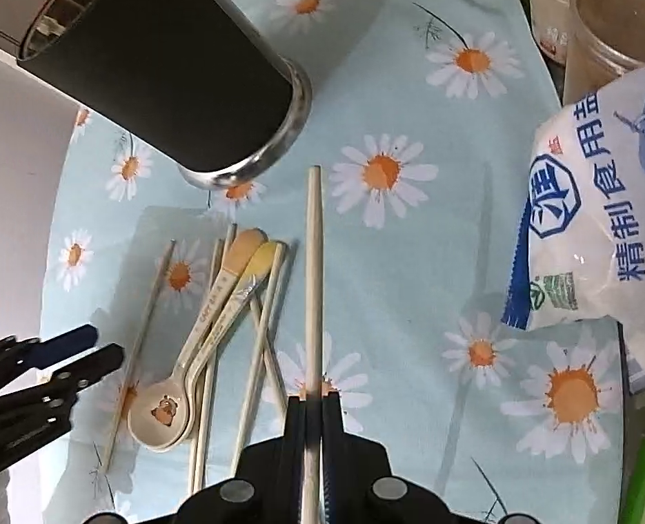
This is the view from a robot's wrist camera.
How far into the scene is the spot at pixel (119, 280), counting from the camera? 32 centimeters
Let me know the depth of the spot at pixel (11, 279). 124 centimeters
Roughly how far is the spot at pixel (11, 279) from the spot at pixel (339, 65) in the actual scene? 151 centimeters
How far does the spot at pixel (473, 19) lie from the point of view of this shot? 25 centimeters
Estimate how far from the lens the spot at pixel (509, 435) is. 18 centimeters
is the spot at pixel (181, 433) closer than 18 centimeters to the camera no
